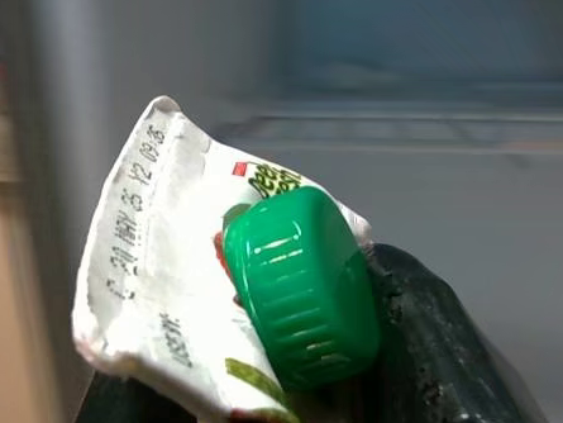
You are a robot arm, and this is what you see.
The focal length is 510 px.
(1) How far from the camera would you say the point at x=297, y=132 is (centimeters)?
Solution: around 27.9 centimeters
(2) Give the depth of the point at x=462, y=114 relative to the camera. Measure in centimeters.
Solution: around 32.5 centimeters
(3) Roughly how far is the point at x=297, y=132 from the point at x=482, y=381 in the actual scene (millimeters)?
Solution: around 229 millimeters
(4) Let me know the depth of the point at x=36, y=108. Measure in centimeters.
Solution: around 15.3 centimeters
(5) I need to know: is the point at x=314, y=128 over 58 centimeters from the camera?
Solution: no
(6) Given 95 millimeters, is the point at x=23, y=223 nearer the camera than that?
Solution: no
